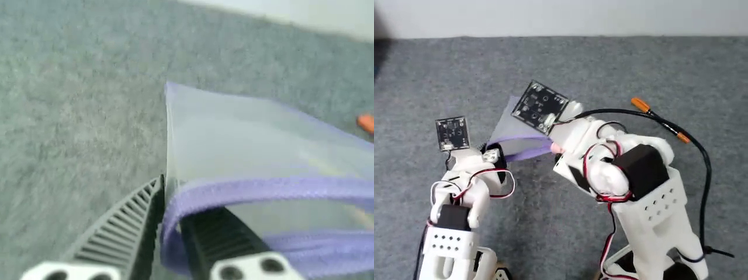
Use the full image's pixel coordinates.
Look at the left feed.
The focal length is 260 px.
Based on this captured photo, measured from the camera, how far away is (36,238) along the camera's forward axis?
20.1 cm

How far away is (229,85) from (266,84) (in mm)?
54

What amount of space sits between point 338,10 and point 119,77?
369 mm

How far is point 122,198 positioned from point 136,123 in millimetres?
80

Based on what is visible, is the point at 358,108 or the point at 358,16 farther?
the point at 358,16

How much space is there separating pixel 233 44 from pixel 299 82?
107 millimetres

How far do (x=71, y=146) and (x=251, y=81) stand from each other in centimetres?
23.0

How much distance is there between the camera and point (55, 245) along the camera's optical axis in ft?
0.662

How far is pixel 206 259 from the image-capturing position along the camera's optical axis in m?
0.084

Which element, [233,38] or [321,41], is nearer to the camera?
[233,38]

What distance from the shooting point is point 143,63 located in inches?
12.60

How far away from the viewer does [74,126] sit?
25.6 cm

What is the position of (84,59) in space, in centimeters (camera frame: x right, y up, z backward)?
(-11.7, 9.3, -30.4)

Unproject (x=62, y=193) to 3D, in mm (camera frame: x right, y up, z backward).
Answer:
(-103, -44, -221)

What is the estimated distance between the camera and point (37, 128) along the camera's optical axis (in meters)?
0.247

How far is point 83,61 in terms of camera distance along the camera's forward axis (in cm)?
30.3

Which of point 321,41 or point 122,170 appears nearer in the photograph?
point 122,170

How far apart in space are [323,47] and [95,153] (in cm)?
38.8

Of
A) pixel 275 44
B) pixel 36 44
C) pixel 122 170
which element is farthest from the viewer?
pixel 275 44

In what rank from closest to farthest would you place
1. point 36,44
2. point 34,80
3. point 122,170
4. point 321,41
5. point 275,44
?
point 122,170 → point 34,80 → point 36,44 → point 275,44 → point 321,41

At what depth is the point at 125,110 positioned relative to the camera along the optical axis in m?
0.278

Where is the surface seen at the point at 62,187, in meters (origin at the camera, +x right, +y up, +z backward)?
(-0.105, -0.039, -0.224)

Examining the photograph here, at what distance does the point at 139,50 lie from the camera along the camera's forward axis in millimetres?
330
